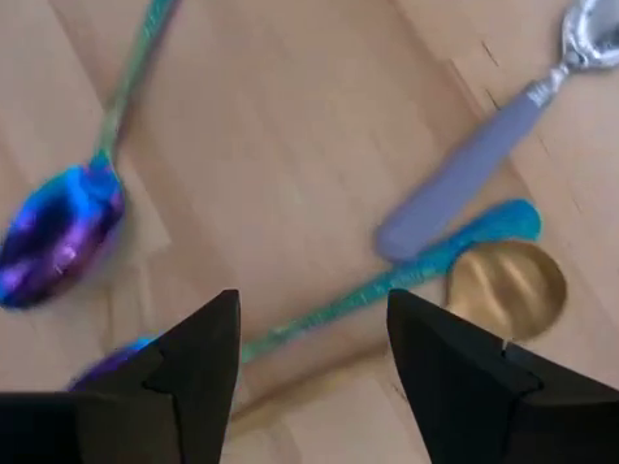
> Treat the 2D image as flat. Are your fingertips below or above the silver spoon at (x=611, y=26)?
The fingertips appear below the silver spoon at (x=611, y=26) in the 2D image.
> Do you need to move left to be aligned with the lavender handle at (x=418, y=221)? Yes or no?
No.
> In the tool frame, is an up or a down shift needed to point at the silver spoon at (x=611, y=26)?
Move up.
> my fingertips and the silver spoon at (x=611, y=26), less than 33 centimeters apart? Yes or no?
Yes.
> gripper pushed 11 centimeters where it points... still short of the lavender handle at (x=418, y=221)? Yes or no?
No.
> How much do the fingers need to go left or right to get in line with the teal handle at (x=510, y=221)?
Best guess: 3.2 inches right.
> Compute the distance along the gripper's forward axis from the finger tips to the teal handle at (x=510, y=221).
2.5 inches or so.
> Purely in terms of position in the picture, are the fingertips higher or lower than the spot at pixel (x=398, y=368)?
The fingertips are higher in the picture.
